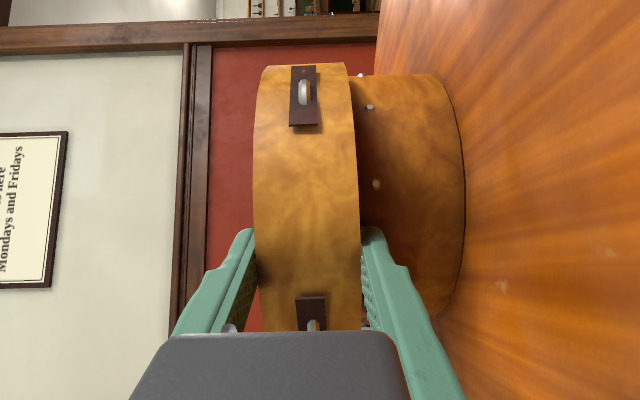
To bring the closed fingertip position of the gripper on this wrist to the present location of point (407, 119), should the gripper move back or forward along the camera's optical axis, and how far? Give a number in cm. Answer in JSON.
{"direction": "forward", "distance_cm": 2.2}

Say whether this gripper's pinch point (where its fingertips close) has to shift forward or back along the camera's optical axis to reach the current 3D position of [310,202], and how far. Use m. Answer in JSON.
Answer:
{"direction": "back", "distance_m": 0.023}

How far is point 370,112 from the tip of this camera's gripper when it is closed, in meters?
0.077

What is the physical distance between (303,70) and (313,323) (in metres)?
0.116

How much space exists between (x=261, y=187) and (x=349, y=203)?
0.117 ft

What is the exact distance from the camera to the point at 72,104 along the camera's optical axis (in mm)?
1097

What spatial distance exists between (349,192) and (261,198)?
0.115 ft

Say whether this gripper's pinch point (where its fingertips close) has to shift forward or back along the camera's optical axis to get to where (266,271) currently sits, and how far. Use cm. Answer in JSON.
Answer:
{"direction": "back", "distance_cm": 2.1}

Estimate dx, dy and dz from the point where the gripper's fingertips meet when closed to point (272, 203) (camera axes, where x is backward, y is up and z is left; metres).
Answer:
(0.023, 0.019, 0.014)

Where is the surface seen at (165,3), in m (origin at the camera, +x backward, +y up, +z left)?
(-4.061, 2.196, 1.727)

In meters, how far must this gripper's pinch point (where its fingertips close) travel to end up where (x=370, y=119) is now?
0.073

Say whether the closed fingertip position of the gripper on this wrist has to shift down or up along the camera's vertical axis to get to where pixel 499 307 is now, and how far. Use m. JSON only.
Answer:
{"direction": "down", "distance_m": 0.024}

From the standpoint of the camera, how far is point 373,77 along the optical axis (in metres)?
0.222

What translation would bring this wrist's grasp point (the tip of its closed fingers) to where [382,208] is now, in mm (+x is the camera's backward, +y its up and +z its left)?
(-13, 16, -36)

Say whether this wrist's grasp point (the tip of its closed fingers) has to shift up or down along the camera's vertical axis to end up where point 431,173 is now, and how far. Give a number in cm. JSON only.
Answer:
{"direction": "up", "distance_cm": 3.3}

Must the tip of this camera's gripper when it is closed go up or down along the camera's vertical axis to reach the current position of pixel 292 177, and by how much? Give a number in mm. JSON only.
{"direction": "up", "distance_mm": 29}

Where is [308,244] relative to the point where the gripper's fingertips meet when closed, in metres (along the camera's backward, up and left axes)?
(0.024, 0.003, 0.000)

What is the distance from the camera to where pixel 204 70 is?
108.6 centimetres

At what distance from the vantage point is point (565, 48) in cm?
10.4

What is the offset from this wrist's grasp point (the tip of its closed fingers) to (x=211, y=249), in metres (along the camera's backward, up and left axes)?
(-0.830, -0.116, 0.293)
